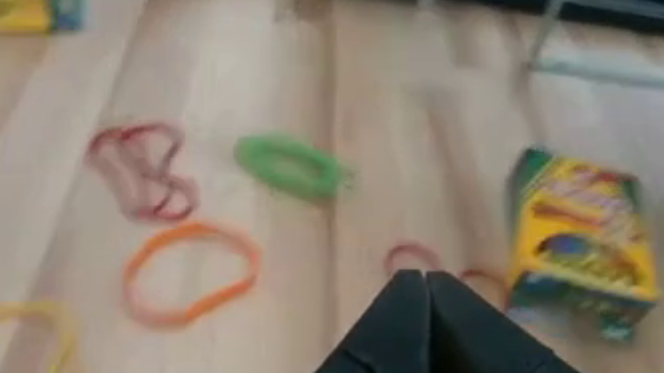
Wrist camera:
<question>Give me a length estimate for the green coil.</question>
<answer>6.7 centimeters</answer>
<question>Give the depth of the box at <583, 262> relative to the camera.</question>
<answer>33.7 centimeters</answer>
